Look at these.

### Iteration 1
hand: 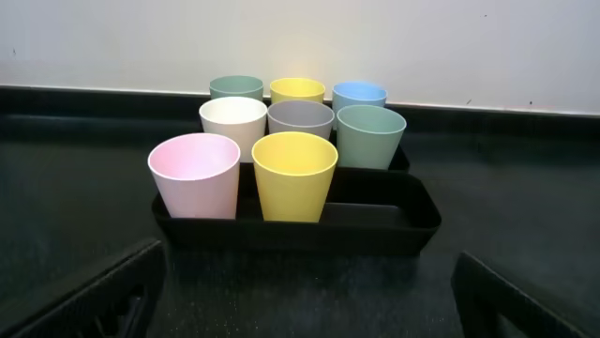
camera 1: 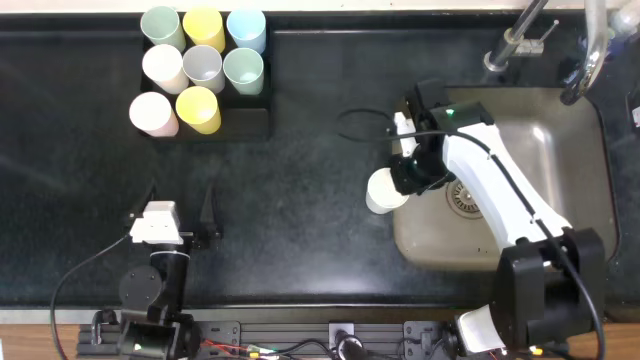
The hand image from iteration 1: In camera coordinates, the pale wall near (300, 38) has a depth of 18 inches.

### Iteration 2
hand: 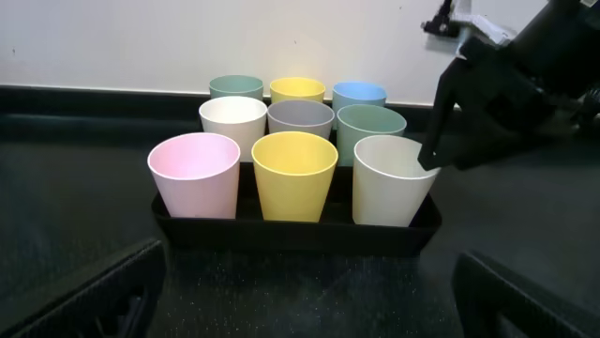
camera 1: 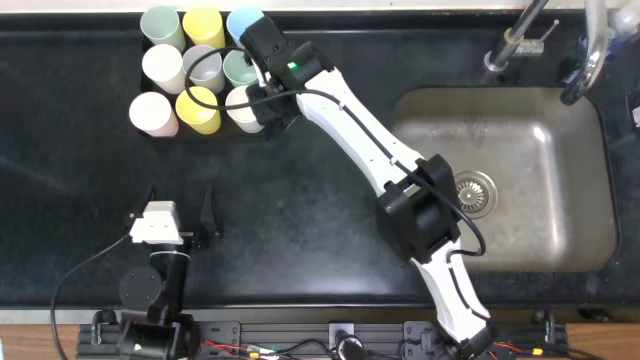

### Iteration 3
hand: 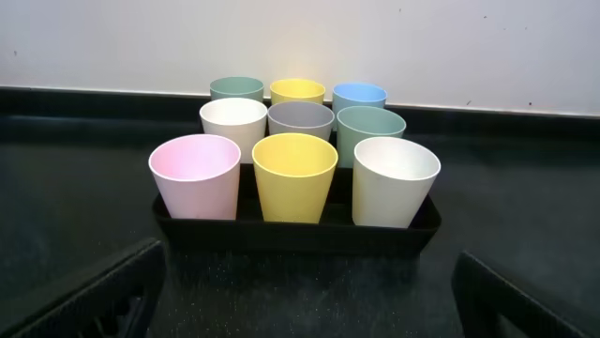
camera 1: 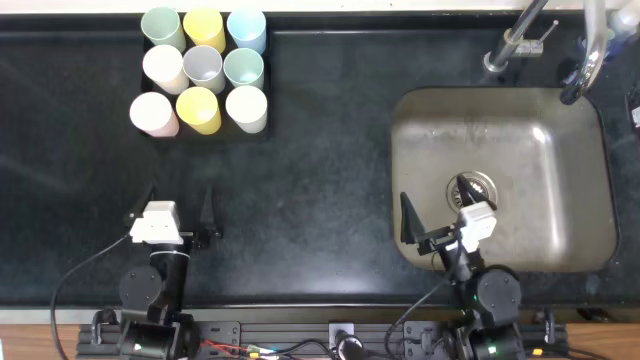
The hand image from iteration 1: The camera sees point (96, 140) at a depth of 18 inches.
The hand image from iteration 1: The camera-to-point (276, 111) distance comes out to 15 inches.
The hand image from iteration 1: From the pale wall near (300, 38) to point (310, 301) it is 15 inches.
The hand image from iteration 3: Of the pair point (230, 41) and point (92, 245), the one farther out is point (230, 41).
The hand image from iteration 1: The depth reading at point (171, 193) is 10 inches.
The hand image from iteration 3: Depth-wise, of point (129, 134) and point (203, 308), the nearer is point (203, 308).
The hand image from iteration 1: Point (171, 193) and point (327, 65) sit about 13 inches from each other.
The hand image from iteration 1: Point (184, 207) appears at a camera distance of 10 inches.
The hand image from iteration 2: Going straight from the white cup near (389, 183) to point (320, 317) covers 5 inches.
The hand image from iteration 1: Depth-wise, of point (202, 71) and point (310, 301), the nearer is point (310, 301).
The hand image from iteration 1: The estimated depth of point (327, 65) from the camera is 19 inches.
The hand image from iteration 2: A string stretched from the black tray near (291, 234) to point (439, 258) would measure 6 inches.
